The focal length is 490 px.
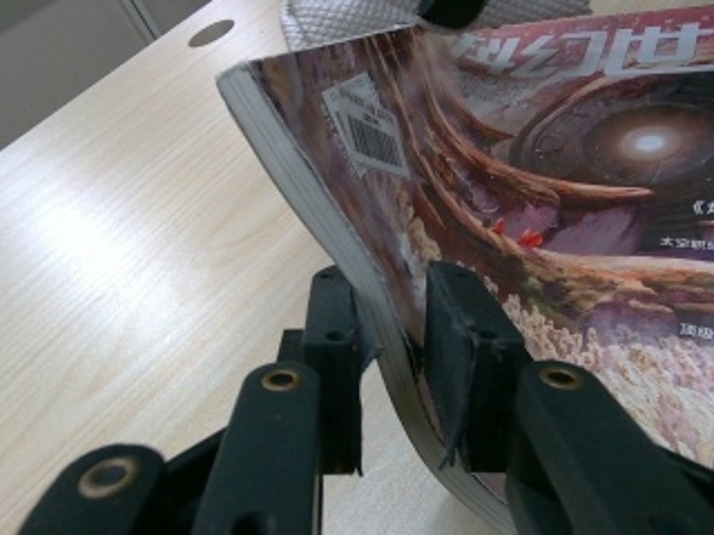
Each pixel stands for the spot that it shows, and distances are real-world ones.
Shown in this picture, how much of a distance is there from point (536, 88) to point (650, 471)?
0.22 metres

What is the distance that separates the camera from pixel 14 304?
0.896 feet

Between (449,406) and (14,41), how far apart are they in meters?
1.63

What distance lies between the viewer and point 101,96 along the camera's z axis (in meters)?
0.45

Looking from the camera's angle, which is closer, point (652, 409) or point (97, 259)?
point (652, 409)

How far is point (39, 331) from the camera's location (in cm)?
25.0

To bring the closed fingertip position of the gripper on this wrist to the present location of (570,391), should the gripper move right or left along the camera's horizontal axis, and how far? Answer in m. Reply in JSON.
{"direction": "right", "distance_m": 0.021}

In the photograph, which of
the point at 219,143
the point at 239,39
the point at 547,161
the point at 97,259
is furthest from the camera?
the point at 239,39

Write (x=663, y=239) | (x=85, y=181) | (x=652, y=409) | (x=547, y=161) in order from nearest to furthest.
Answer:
(x=652, y=409) → (x=663, y=239) → (x=547, y=161) → (x=85, y=181)

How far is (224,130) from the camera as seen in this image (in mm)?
326

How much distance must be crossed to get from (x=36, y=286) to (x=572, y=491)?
1.010 ft

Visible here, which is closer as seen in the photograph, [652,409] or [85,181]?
[652,409]

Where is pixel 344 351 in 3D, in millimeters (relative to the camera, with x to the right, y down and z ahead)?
(-2, 13, 74)

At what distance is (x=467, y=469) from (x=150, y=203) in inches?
10.66

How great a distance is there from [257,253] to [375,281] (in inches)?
6.07

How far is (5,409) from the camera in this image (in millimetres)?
221

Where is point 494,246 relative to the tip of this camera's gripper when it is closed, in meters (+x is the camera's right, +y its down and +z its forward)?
(0.041, -0.015, 0.064)

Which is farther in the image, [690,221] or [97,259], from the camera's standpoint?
[97,259]

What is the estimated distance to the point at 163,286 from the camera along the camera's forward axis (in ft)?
0.79

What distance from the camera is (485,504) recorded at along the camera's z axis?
0.306 feet

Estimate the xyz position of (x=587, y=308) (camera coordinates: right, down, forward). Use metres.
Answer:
(0.073, 0.013, 0.153)

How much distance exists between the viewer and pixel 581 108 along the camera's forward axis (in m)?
0.22

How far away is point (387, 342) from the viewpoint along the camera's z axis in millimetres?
91

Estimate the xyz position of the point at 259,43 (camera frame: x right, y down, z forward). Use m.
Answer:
(-0.082, -0.189, 0.407)

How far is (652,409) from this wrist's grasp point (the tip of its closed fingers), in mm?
68

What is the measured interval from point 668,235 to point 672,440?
8.5 cm

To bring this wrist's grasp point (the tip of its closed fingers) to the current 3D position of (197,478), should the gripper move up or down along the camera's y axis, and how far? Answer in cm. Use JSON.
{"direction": "down", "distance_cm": 2.1}
